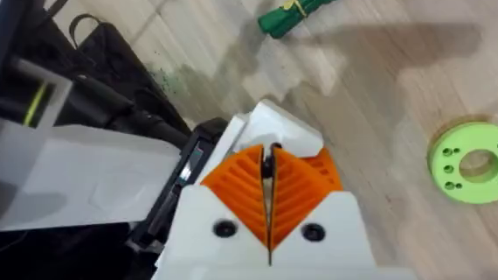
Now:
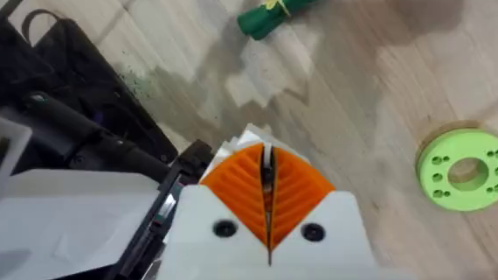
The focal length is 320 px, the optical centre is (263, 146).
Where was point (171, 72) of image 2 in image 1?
[196, 69]
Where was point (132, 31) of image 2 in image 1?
[163, 33]
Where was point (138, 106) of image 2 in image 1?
[166, 100]
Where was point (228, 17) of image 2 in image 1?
[248, 19]
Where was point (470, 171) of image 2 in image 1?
[481, 164]
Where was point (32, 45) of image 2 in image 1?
[77, 46]
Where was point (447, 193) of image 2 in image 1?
[459, 185]
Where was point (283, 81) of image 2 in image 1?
[299, 77]
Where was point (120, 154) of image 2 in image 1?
[148, 126]
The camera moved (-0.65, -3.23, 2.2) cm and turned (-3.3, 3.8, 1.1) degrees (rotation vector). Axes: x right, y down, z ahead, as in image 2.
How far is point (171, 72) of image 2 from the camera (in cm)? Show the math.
In image 1: (196, 69)
Lens distortion: small
With the camera's turn undone = (196, 69) rotated by (3.3, -3.8, -1.1) degrees = (171, 49)
Disparity in y = 49 - 72 = -23 px
Pixels from centre = 49 - 146 = -97 px
Depth = (focal length * move down - pixels from centre * move ahead) / disparity = (320 * (-3.23) - (-97) * 2.2) / (-23) = (-1033.6 - (-213.4)) / (-23) = -820.2 / (-23) = 35.7 cm
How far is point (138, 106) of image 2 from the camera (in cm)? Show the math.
In image 1: (166, 100)
Lens distortion: small
With the camera's turn undone = (166, 100) rotated by (3.3, -3.8, -1.1) degrees = (140, 82)
Disparity in y = 82 - 106 = -24 px
Pixels from centre = 82 - 146 = -64 px
Depth = (focal length * move down - pixels from centre * move ahead) / disparity = (320 * (-3.23) - (-64) * 2.2) / (-24) = (-1033.6 - (-140.8)) / (-24) = -892.8 / (-24) = 37.2 cm
